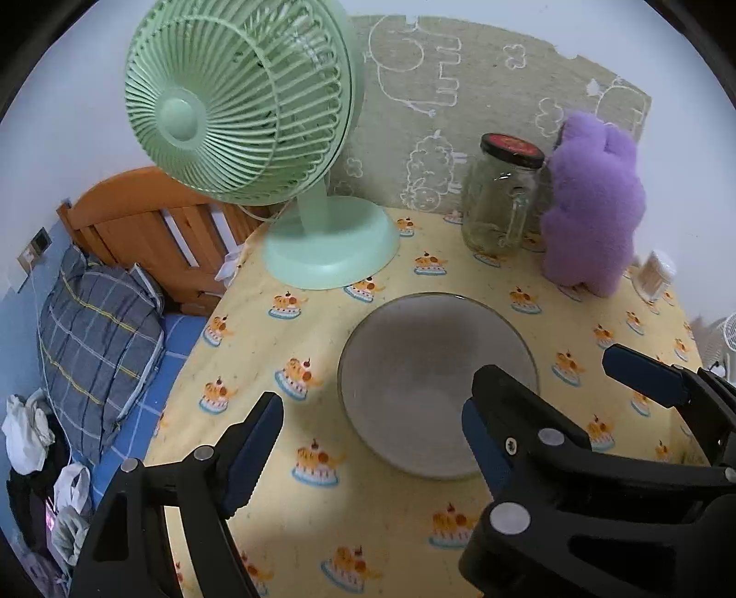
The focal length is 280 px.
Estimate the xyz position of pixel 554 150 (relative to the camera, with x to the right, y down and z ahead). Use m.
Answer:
(0.235, -0.218, 0.254)

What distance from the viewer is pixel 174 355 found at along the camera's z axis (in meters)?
0.59

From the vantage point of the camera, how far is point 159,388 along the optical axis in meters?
0.54

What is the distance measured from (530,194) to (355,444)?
0.29 metres

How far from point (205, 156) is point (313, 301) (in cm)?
17.9

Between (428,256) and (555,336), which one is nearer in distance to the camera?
(555,336)

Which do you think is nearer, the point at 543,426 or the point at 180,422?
the point at 543,426

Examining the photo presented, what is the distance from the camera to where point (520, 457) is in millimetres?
55

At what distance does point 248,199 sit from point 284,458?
0.22m

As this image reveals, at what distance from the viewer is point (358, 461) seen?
0.641 ft

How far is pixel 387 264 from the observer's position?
12.45 inches

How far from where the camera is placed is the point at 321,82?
111mm

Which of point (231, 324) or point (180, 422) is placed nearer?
point (180, 422)

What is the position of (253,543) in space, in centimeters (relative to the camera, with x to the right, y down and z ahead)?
(-9.0, 17.0, 15.2)

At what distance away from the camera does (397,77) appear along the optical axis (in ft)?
0.80

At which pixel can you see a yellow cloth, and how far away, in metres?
[295,506], 0.173 metres

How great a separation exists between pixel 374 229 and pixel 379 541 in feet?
1.03

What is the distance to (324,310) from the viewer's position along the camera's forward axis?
28.0cm
